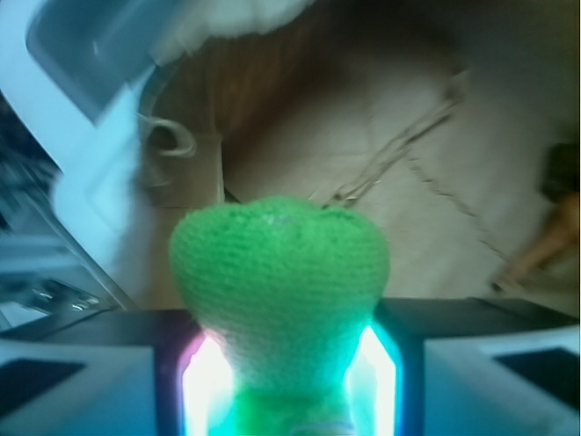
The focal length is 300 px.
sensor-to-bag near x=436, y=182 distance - 0.179 m
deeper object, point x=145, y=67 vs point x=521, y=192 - Point x=145, y=67
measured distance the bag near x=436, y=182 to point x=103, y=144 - 0.221 m
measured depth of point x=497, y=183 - 0.174 m
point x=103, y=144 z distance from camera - 0.203 m
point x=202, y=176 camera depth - 0.194 m
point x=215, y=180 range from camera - 0.193 m
